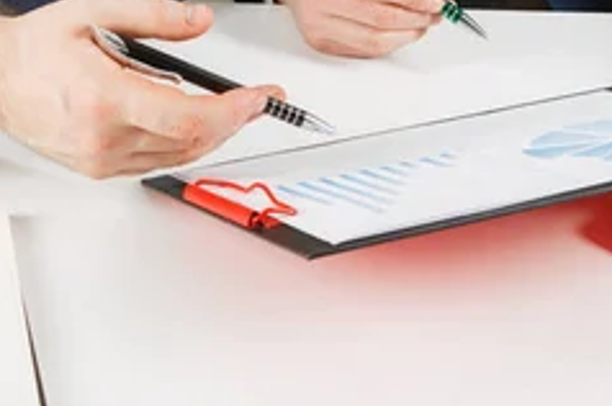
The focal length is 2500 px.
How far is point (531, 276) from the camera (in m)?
1.157
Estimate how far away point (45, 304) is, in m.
1.119
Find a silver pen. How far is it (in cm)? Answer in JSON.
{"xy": [196, 78], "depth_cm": 122.5}
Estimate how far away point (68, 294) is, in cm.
112.8
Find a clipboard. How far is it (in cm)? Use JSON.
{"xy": [482, 165], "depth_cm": 115.3}
